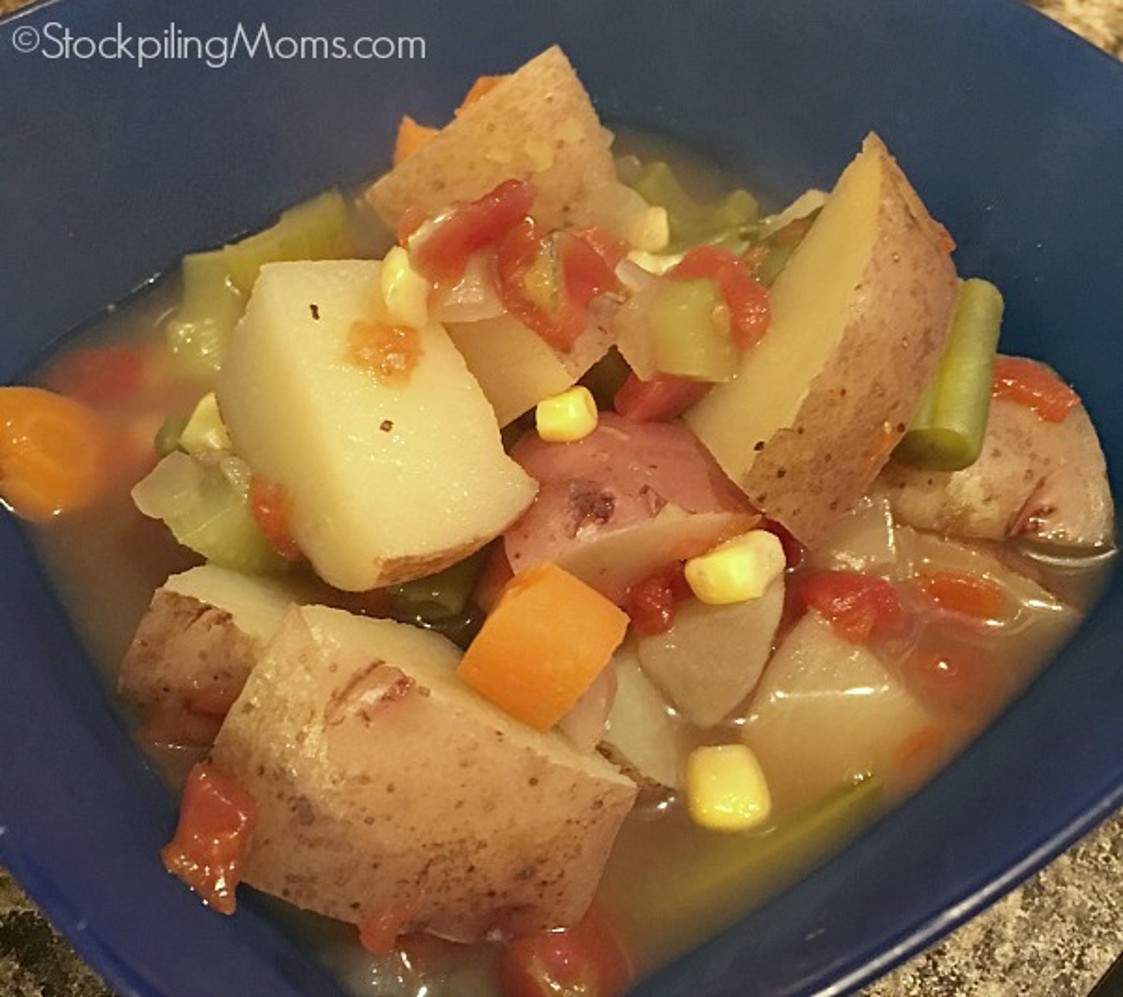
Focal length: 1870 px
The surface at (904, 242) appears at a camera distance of 19.2 cm.
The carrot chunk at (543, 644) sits 18.4 cm from the camera.
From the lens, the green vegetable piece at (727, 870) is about 19.2 cm away.
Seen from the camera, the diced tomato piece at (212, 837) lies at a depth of 17.9 cm.
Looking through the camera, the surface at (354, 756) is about 17.3 cm away.
